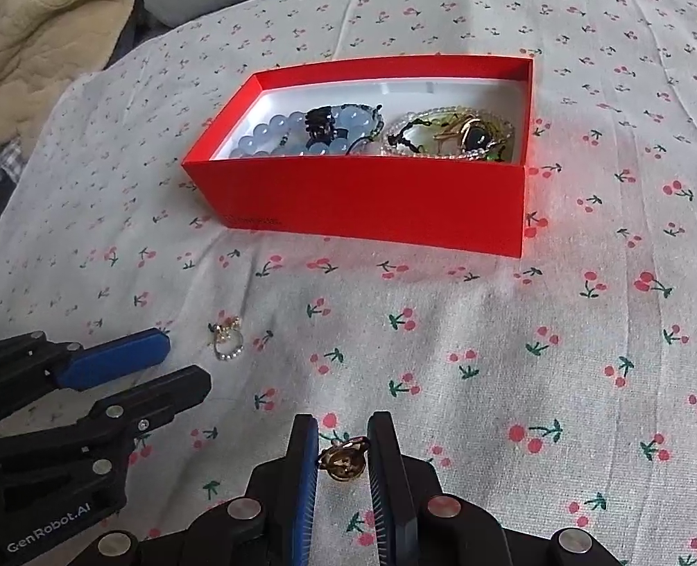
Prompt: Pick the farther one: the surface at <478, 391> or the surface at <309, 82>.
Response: the surface at <309, 82>

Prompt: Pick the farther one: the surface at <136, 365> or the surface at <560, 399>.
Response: the surface at <136, 365>

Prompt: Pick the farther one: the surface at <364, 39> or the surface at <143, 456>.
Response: the surface at <364, 39>

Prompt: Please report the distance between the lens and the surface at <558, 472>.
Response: approximately 122 mm

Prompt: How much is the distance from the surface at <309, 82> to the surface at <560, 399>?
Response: approximately 228 mm

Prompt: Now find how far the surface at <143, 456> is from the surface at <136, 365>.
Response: approximately 44 mm

